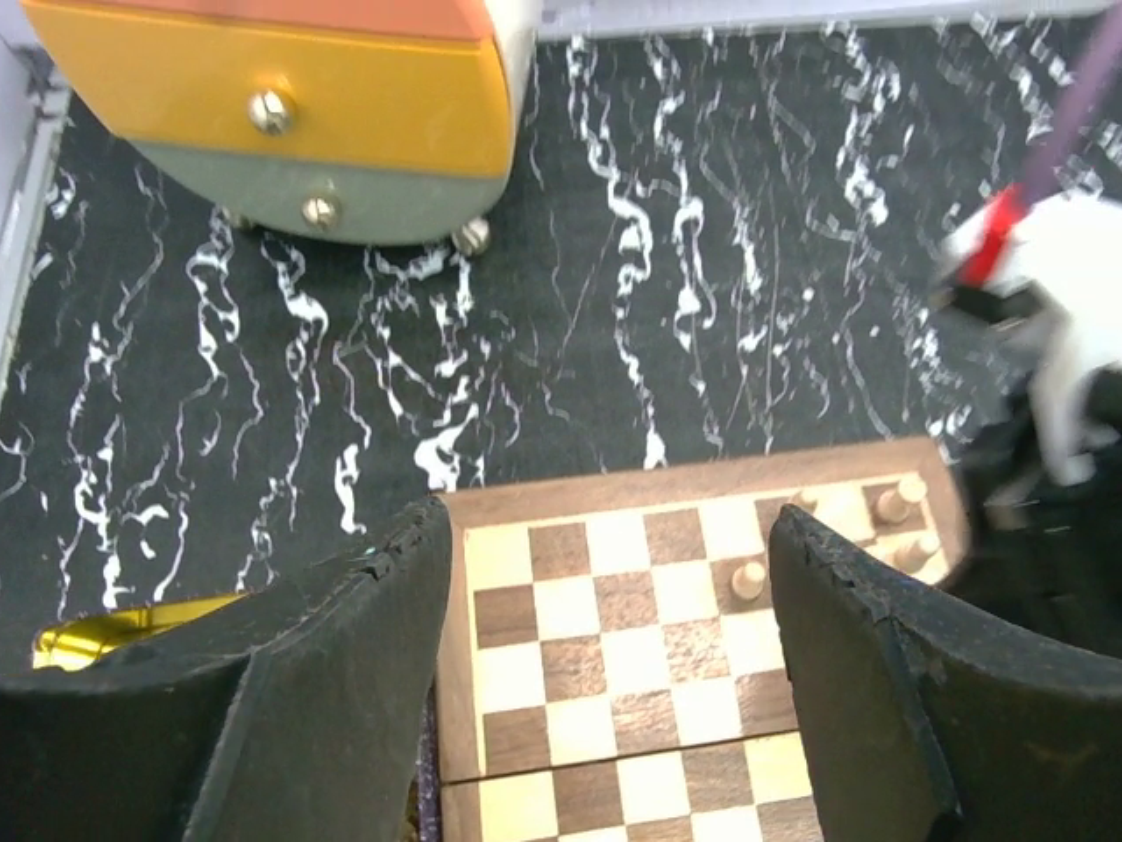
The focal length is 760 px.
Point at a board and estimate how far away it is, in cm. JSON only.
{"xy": [609, 665], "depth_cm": 37.3}
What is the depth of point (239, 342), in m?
0.468
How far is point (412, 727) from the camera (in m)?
0.123
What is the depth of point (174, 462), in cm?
43.4
